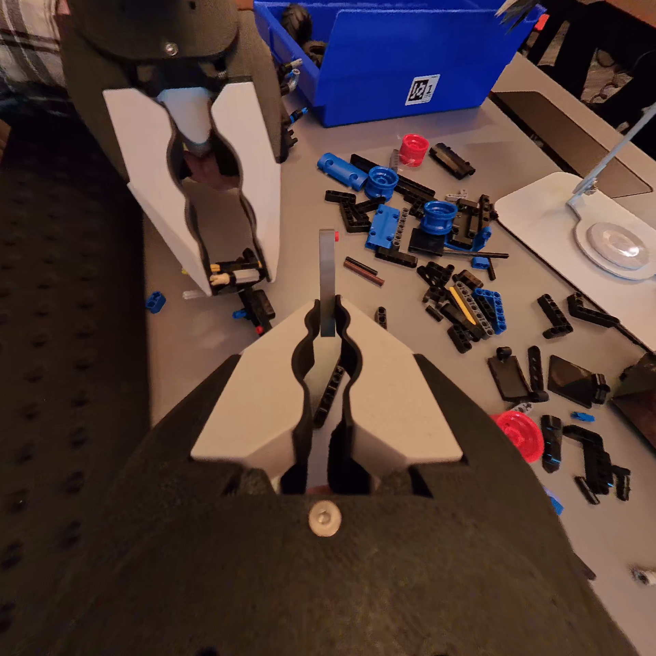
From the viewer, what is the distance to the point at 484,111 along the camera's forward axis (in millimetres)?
411

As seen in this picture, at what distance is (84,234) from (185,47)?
0.149m

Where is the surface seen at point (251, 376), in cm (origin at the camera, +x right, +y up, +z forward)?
(-2.4, -1.5, 8.6)

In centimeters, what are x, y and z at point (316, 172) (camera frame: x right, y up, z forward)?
(-1.3, 17.0, 30.1)

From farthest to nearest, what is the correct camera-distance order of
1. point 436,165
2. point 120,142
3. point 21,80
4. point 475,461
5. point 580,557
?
point 436,165 → point 21,80 → point 580,557 → point 120,142 → point 475,461

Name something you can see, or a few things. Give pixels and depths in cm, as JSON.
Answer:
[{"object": "blue bin", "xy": [408, 67], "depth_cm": 31.6}]

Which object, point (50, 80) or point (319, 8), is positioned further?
point (319, 8)

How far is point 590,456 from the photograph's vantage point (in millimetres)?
189

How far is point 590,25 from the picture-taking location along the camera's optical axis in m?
1.325

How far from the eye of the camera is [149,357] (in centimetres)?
18.9

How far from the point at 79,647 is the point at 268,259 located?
145 mm

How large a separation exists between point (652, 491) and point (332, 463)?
0.219m

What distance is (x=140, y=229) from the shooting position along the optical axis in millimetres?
233

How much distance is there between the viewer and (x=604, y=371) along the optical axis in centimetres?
22.7

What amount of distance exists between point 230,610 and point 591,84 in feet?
9.091

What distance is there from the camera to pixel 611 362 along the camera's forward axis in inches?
9.14

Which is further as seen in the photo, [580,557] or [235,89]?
[580,557]

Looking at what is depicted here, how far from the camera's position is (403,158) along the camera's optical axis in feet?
1.056
